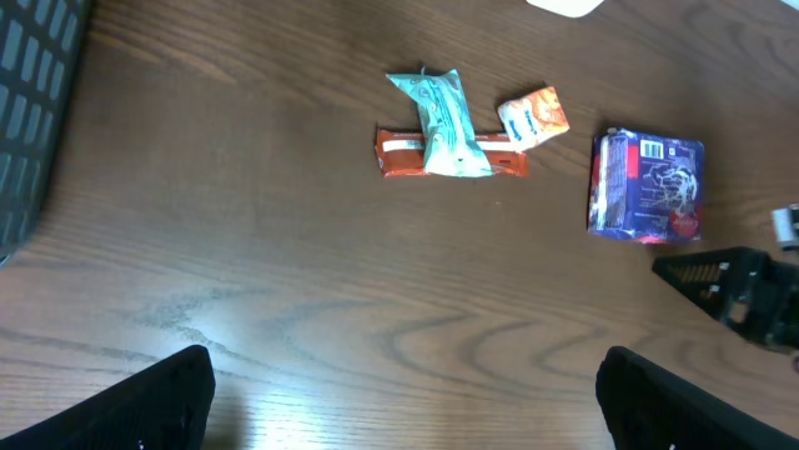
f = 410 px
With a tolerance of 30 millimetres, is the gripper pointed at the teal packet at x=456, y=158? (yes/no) no
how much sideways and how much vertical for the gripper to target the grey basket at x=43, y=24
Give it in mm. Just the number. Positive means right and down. -230, -74
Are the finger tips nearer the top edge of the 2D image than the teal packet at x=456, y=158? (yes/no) no
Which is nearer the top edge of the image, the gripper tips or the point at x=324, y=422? the gripper tips
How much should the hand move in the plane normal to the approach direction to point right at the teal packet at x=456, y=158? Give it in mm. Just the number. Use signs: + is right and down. 50, 38
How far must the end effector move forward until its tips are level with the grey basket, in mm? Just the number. 216
